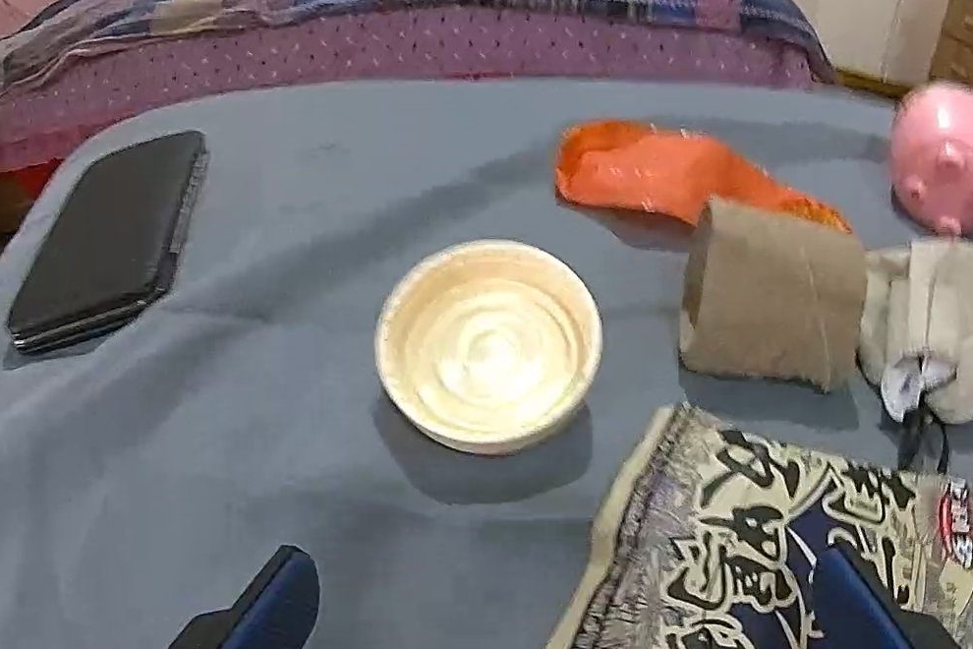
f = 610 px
Input: For the beige cloth at (x=955, y=326) to reach the orange bag at (x=661, y=175), which vertical direction in the image does it need to move?
Output: Up
Input: If the robot picked up the cream lid at (x=489, y=344), which way would it have to carry it in the image to reach the black phone at (x=111, y=237), down or up?
Output: Up
Input: left or right: which way should the brown cardboard tube at (x=769, y=292) move to be centred horizontally in the shot?
Output: Left
Input: The black phone at (x=111, y=237) is fixed in place; which horizontal direction should the beige cloth at (x=955, y=326) be shifted to reach it?
Output: Left
Input: Should the orange bag at (x=661, y=175) be moved right or left so that it lands in the horizontal middle of the photo?
Output: Left
Input: If the orange bag at (x=661, y=175) is the reference, is the cream lid at (x=489, y=344) farther from the camera or closer?
Output: Closer
